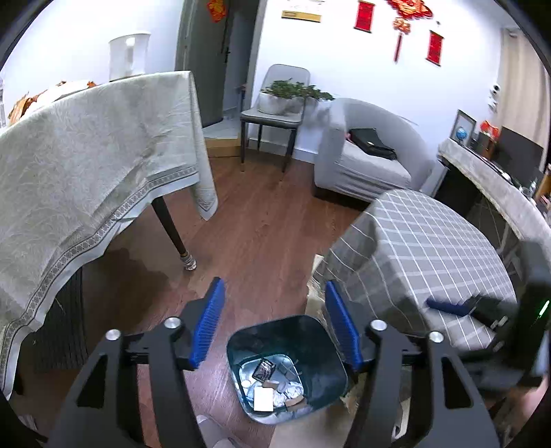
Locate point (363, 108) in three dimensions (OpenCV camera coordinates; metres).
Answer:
(0.682, -0.914, 1.318)

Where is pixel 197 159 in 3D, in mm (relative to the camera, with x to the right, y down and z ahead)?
(-198, -179, 506)

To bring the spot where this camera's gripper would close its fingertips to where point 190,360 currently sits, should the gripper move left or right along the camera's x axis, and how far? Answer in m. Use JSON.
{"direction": "left", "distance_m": 0.031}

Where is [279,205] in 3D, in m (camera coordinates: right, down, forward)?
(0.035, -0.136, 1.251)

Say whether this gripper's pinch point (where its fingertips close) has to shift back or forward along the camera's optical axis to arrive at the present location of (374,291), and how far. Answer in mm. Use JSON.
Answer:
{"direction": "forward", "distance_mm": 163}

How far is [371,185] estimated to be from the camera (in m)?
1.159

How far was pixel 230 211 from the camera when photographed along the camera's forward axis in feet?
3.775

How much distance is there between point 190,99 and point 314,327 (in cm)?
61.0

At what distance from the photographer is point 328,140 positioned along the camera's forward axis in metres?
1.080

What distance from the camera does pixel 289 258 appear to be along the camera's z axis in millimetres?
954

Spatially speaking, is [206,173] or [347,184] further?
[347,184]

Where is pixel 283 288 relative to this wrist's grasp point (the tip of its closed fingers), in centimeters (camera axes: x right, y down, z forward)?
(4.1, 20.8, 69.9)

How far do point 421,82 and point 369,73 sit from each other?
462 mm

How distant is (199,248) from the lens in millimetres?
916

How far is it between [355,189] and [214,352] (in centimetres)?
113.2

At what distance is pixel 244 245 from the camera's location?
97.4 cm

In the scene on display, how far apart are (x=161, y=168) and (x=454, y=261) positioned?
2.137ft

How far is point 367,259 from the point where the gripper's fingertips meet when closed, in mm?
309

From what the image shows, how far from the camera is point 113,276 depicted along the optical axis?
71.2cm

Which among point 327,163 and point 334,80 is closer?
point 327,163

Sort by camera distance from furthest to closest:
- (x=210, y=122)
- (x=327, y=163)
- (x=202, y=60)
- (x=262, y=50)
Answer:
1. (x=210, y=122)
2. (x=202, y=60)
3. (x=262, y=50)
4. (x=327, y=163)

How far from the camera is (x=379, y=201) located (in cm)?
41.1

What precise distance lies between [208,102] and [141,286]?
7.803 ft

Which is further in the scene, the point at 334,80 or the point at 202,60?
the point at 202,60

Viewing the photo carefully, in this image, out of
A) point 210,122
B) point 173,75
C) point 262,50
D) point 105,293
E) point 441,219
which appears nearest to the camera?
point 173,75

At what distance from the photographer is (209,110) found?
7.647 ft

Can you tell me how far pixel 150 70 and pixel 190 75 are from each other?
1.634m
